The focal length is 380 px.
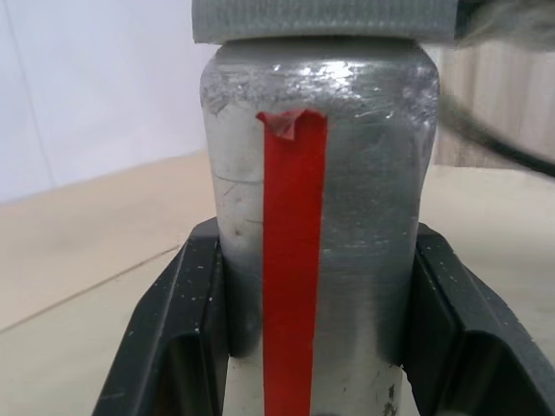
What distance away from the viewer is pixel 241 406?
0.268 feet

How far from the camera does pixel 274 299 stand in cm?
6.7

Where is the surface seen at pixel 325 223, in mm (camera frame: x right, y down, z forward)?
(8, 2, 61)

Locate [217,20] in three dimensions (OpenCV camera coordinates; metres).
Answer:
(-0.010, -0.031, 0.061)

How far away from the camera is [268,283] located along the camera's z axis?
66 millimetres

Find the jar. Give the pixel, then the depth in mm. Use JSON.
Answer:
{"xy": [317, 240], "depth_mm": 62}

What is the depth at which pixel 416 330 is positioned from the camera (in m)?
0.072

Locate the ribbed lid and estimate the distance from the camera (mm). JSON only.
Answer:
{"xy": [325, 5], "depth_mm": 55}

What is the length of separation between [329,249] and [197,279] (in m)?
0.024

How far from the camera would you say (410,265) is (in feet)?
0.233

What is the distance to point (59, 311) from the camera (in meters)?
0.265

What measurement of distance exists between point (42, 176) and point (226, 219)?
2.116 feet

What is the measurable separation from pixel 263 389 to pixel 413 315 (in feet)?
0.109

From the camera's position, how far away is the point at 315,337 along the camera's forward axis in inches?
2.71

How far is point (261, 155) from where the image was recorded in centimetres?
6.1

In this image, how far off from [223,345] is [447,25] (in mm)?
68
